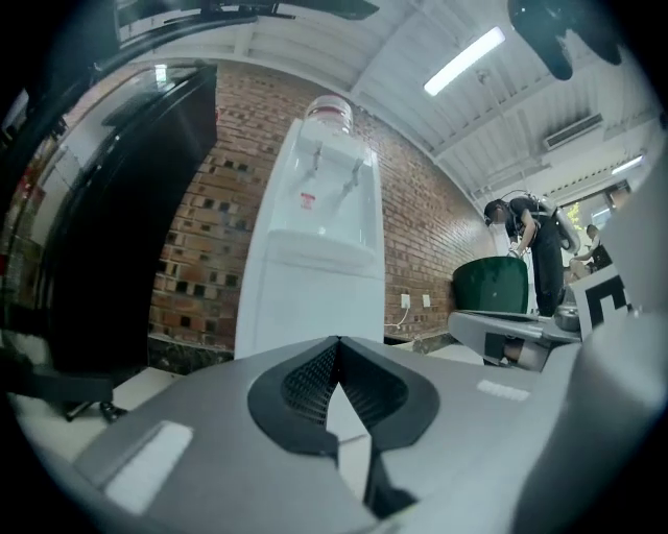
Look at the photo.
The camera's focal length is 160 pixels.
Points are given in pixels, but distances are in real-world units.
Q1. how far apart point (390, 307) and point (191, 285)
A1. I'd say 98.0 centimeters.

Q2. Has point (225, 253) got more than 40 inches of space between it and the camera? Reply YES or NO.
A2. NO

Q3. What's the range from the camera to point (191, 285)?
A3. Roughly 46.2 centimeters from the viewpoint.

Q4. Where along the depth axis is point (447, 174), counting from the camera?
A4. I'd say 214.9 centimeters.

